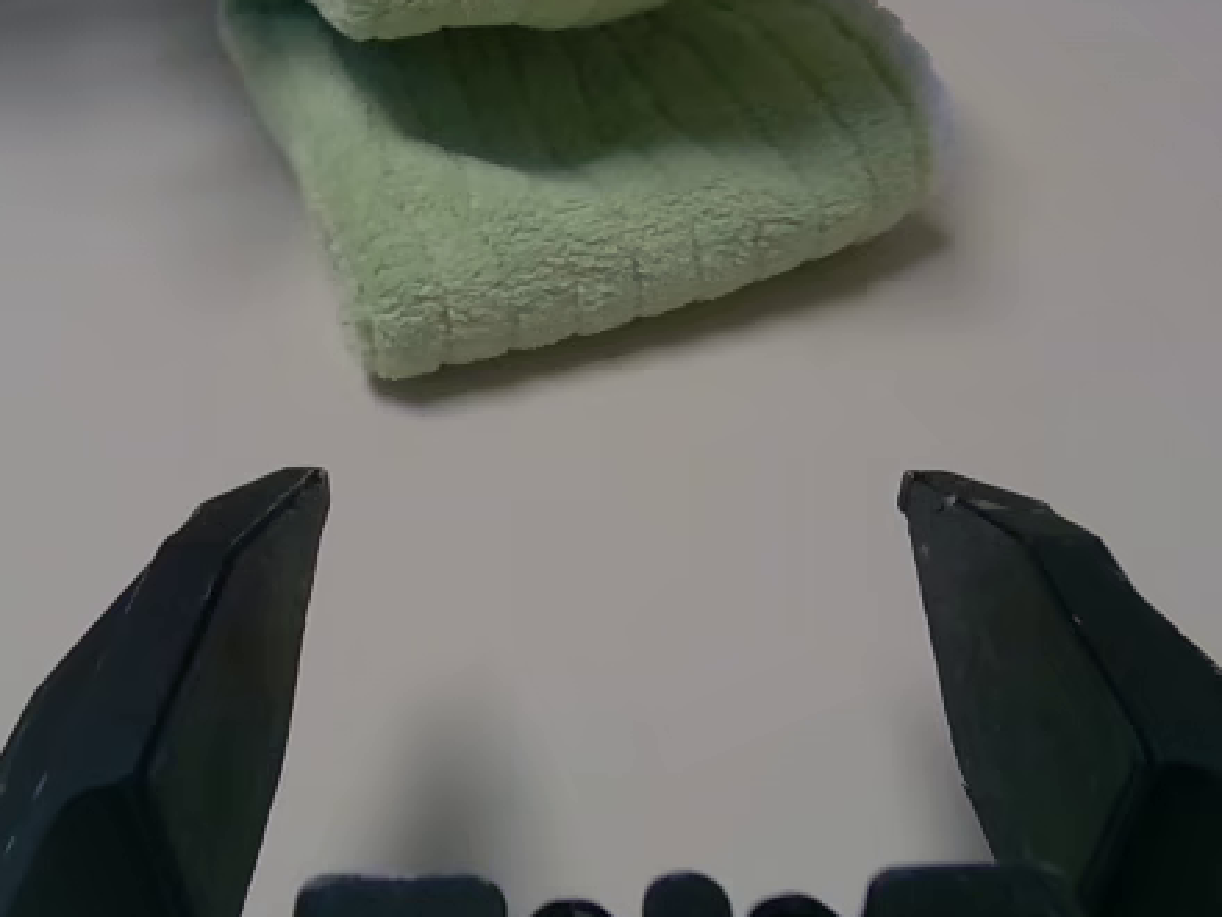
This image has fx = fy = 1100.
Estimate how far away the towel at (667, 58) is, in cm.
23.6
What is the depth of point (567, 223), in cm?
20.2
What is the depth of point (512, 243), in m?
0.200
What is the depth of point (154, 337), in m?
0.204
